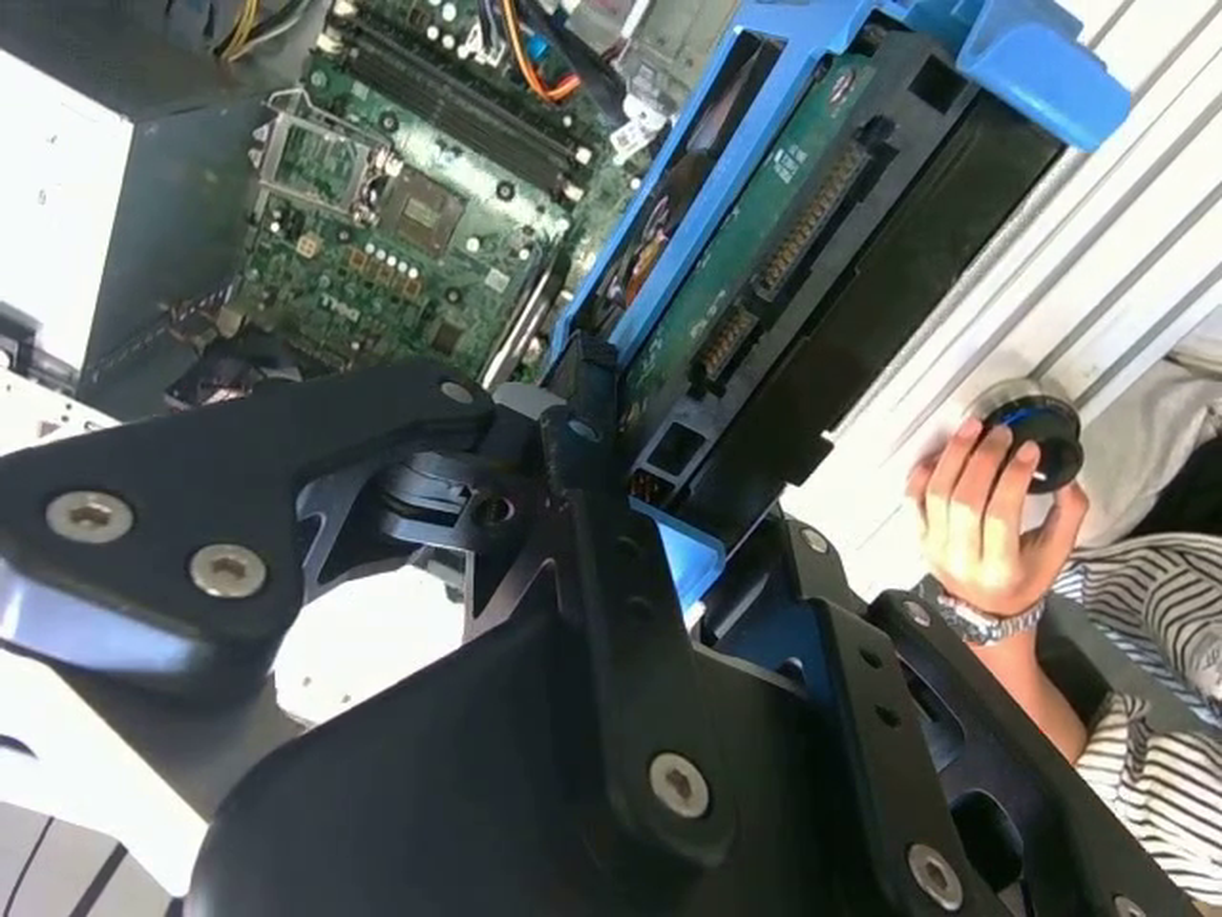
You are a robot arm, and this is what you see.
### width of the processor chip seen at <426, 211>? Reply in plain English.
The processor chip seen at <426, 211> measures 4.1 cm across.

